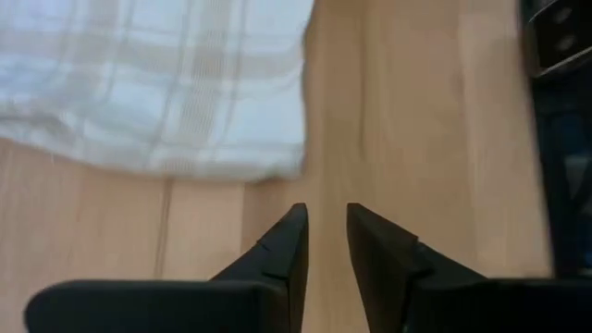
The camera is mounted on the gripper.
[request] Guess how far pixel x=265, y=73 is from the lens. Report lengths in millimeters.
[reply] approx. 183 mm
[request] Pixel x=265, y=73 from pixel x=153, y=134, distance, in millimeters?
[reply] approx. 75 mm
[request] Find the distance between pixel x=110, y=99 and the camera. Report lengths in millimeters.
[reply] approx. 176 mm
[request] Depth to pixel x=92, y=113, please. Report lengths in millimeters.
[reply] approx. 174 mm
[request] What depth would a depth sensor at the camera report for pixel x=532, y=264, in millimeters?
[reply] approx. 172 mm
